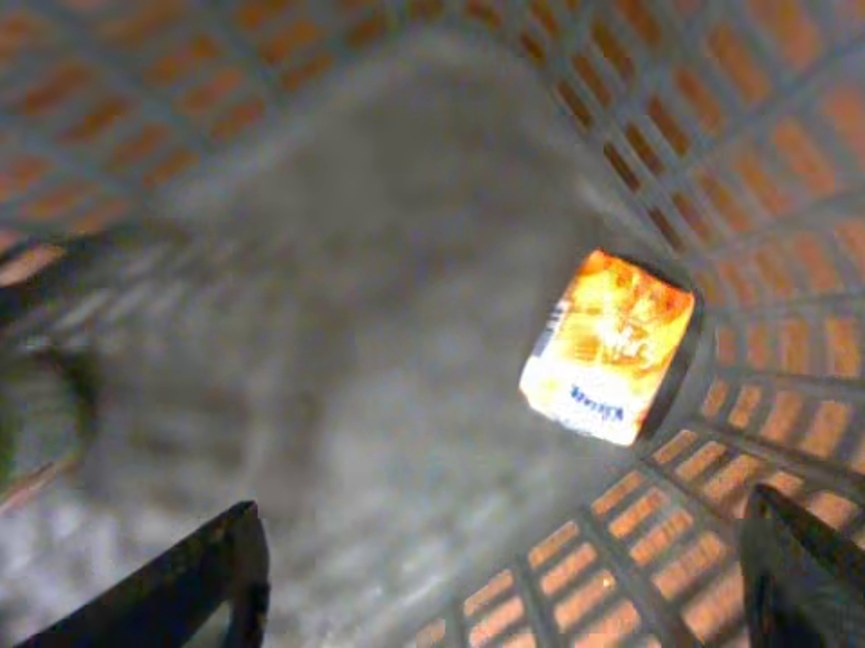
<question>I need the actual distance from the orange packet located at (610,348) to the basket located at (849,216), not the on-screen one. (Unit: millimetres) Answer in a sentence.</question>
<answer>Between the orange packet located at (610,348) and the basket located at (849,216), the distance is 112 millimetres.</answer>
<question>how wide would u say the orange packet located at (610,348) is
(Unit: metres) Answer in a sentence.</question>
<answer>Width-wise, the orange packet located at (610,348) comes in at 0.056 metres.</answer>
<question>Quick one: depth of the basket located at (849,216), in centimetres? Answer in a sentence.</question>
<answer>The camera sees the basket located at (849,216) at a depth of 17.0 centimetres.</answer>
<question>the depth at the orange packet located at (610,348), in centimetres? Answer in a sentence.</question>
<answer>The range from the camera to the orange packet located at (610,348) is 26.0 centimetres.</answer>
